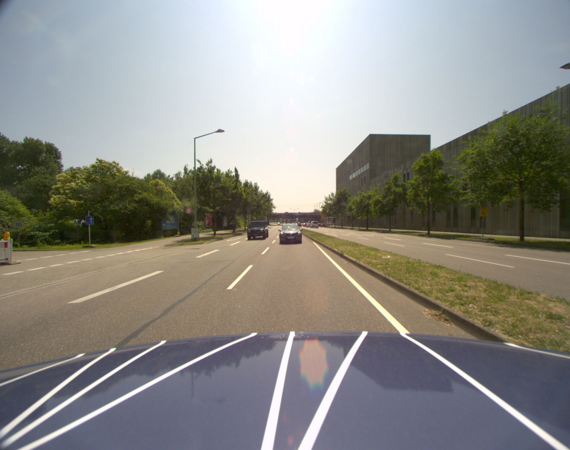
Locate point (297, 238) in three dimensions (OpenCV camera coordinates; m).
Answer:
(1.04, 1.07, 17.02)

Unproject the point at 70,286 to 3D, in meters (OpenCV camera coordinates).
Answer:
(-6.32, 1.82, 6.58)

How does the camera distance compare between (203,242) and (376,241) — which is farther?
(203,242)

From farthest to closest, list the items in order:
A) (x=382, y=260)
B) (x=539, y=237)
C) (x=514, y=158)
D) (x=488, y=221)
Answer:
(x=488, y=221) → (x=539, y=237) → (x=514, y=158) → (x=382, y=260)

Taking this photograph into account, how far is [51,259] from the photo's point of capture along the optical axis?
12089 mm

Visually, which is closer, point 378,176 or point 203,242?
point 203,242

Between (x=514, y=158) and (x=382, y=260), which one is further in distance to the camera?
(x=514, y=158)

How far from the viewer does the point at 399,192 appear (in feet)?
108

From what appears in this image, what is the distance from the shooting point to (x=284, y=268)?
800 cm

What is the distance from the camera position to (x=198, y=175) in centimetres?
2276

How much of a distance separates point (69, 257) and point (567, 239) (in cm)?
3710

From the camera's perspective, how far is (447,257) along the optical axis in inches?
367

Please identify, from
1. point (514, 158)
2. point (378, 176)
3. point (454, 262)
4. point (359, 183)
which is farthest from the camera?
point (359, 183)

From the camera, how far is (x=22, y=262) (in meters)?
11.0

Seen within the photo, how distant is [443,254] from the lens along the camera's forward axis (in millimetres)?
10325

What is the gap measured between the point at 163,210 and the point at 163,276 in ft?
73.8

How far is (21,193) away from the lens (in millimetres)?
64682

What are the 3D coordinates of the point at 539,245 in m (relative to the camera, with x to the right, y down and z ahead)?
(16.78, 1.39, 13.52)

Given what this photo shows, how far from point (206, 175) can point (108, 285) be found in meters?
17.9

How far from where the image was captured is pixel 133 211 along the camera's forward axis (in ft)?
73.6

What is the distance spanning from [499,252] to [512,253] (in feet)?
1.75

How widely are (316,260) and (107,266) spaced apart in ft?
29.7

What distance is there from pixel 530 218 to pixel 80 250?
129 ft
